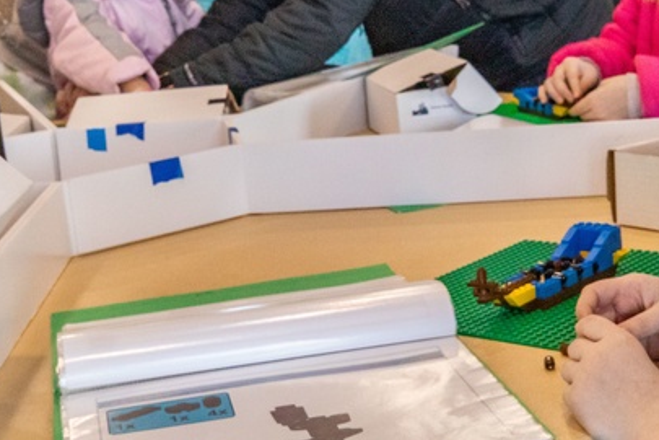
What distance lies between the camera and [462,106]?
5.69 ft

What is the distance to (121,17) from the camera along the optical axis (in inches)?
105

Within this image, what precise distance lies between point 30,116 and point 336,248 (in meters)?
0.61

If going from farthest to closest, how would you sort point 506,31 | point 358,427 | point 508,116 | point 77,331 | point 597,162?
point 506,31
point 508,116
point 597,162
point 77,331
point 358,427

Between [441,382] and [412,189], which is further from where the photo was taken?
[412,189]

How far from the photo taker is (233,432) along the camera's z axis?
2.99ft

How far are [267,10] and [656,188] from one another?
4.40 feet

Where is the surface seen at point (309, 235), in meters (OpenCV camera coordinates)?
(-0.02, 0.02, 1.45)

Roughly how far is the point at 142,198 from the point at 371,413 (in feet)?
2.07

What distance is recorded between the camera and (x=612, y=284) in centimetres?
107

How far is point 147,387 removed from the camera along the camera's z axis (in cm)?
102

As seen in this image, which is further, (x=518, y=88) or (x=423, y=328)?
(x=518, y=88)

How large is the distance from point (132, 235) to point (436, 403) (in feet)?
2.10

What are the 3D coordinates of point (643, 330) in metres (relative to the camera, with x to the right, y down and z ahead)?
(0.25, 0.09, 1.01)

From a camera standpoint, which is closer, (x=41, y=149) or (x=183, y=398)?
(x=183, y=398)

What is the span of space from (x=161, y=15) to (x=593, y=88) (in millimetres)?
1228

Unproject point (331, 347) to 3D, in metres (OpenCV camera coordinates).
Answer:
(0.00, 0.10, 1.03)

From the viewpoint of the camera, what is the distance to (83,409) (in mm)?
983

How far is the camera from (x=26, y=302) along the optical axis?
1218 millimetres

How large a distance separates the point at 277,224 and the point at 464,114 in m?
0.38

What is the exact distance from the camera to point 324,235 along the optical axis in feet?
4.73

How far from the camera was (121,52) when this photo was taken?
256 centimetres

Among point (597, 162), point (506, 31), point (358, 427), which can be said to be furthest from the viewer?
point (506, 31)
